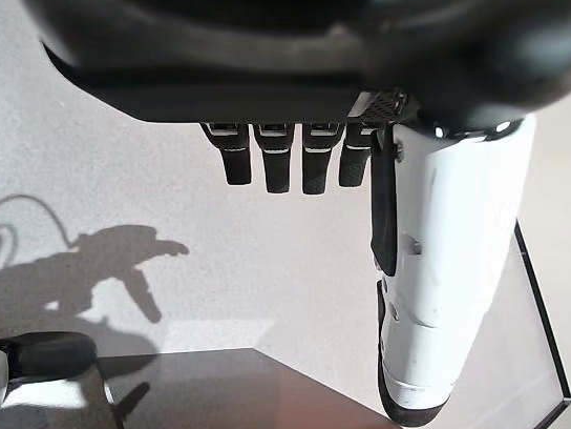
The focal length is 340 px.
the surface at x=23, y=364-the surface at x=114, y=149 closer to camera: the surface at x=23, y=364
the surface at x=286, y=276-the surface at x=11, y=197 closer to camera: the surface at x=11, y=197
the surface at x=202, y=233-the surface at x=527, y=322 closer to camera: the surface at x=202, y=233
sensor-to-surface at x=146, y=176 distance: 64.8 centimeters
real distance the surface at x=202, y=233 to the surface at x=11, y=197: 29.7 centimeters
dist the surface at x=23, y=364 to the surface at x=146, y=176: 33.9 centimeters
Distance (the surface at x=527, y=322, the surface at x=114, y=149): 156.3 centimeters
